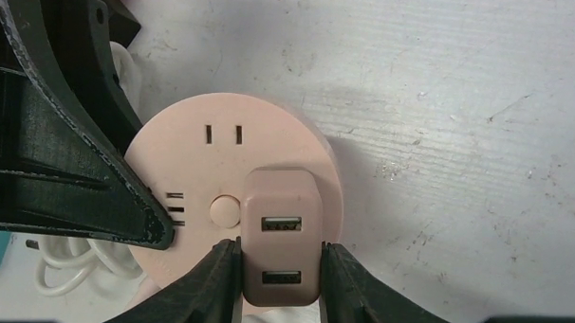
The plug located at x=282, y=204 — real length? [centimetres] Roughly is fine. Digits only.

5

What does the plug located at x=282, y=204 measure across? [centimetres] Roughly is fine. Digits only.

3

